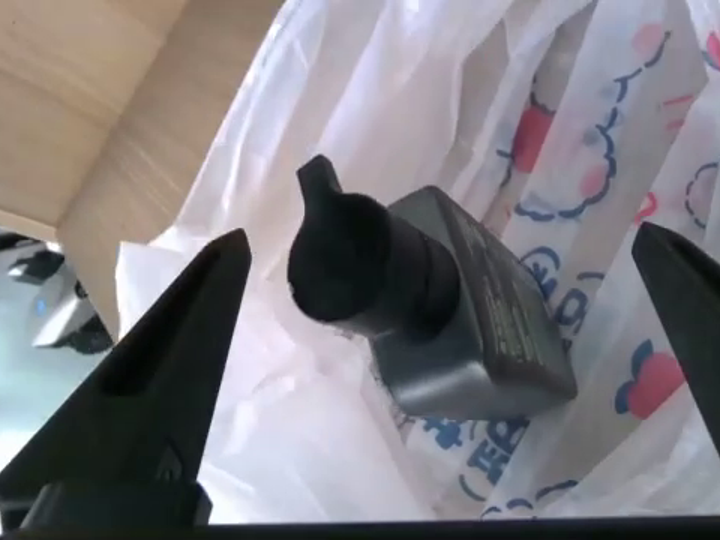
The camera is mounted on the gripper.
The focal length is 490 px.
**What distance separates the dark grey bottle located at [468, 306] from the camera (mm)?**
~131 millimetres

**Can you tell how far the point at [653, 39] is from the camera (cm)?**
~21.2 centimetres

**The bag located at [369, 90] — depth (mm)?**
~241 millimetres

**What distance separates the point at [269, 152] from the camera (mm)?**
~245 millimetres

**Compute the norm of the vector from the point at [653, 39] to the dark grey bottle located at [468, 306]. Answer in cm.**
~17.6 centimetres

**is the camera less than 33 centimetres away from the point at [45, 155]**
No

